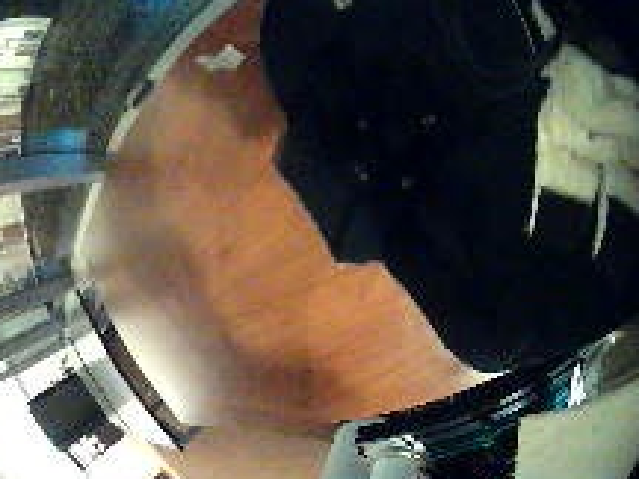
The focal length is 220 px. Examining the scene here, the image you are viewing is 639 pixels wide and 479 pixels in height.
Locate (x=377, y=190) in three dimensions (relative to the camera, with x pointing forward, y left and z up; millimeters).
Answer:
(205, -54, 46)

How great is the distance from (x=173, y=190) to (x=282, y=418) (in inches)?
16.31

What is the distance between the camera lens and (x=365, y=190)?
0.686 ft

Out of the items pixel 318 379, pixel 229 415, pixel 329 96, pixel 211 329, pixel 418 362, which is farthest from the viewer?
pixel 229 415

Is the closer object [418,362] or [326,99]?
[326,99]

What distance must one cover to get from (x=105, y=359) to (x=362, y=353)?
3.278 ft

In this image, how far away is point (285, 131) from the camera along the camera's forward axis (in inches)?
8.72

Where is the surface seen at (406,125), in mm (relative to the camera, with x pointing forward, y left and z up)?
(183, -78, 101)

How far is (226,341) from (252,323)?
7.1 cm

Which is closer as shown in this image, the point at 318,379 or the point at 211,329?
the point at 318,379

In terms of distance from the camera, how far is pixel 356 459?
0.721 m

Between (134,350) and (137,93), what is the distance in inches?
34.93

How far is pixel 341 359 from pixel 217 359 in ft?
0.710

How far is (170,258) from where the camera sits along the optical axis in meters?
0.304

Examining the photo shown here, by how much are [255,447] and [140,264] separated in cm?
222.1

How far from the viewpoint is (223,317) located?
0.293 meters

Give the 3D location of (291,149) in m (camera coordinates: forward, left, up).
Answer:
(0.216, 0.026, 0.092)

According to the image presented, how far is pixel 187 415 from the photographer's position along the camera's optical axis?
1.285 ft

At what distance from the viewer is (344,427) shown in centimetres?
98.4

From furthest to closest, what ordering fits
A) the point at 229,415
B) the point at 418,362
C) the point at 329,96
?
the point at 229,415 → the point at 418,362 → the point at 329,96

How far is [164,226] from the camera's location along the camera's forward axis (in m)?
0.297

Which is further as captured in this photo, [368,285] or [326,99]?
[368,285]

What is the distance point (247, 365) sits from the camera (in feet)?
0.976
